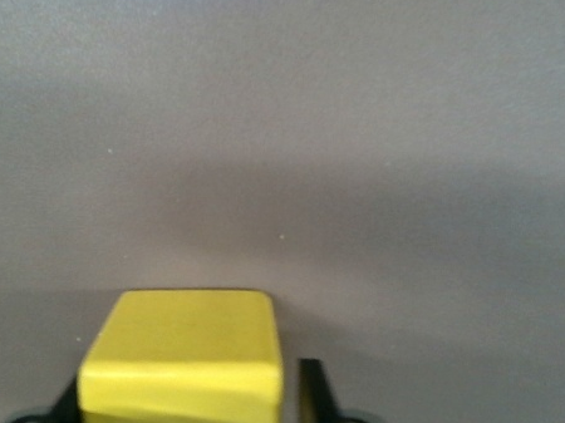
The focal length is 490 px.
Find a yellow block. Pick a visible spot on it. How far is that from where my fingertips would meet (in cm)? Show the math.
Where the fingertips would meet: at (208, 383), depth ≈ 16.4 cm
Yellow block: at (180, 374), depth ≈ 11.3 cm
Forward = object depth - fingertip depth = 11.3 - 16.4 = -5.1 cm
Right of the fingertips ≈ -0.3 cm
Down from the fingertips ≈ -2.0 cm
Straight-line distance = √(forward² + right² + down²) = √((-5.1)² + (-0.3)² + (-2.0)²) = 5.5 cm
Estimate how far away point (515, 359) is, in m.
0.17
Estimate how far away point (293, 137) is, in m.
0.15
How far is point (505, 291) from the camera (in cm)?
16.1
